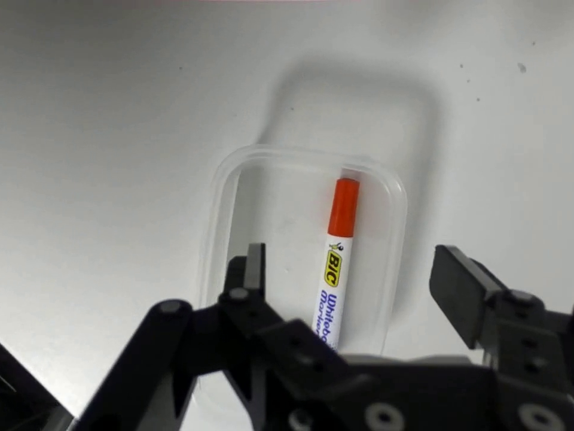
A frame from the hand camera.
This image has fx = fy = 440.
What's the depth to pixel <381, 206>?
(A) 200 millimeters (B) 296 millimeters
B
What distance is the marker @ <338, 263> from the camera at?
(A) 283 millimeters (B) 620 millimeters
A
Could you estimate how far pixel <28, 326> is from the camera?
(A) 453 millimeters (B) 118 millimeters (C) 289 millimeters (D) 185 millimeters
C
